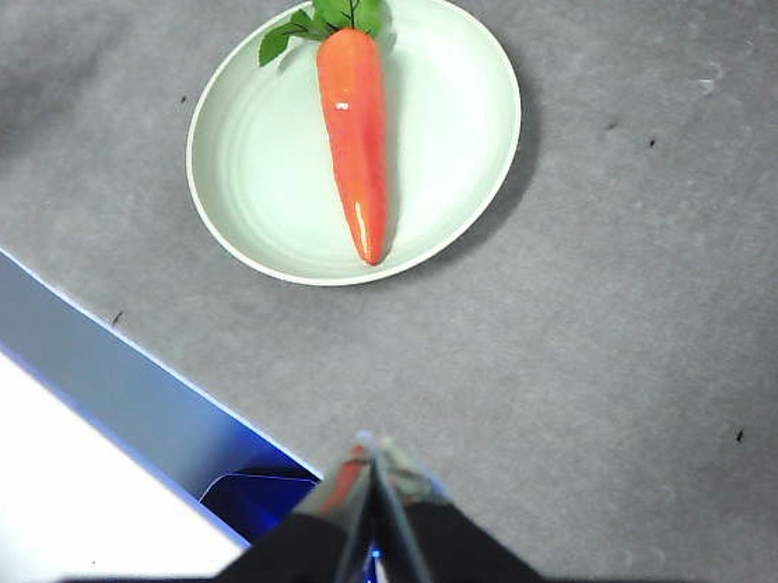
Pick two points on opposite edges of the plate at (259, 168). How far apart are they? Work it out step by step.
Actual span ≈ 19.7 cm
Opposite edges: (188, 142), (515, 142)
Span in the image = 515 - 188 = 327 px
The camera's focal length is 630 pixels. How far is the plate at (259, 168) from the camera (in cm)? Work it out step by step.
Depth = focal length × actual span / span in the image = 630 × 19.7 / 327 = 38.0 cm
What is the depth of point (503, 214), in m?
0.360
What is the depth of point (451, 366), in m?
0.339
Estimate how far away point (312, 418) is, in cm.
34.5
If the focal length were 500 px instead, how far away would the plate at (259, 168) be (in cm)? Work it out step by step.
Depth = focal length × actual span / span in the image = 500 × 19.7 / 327 = 30.1 cm
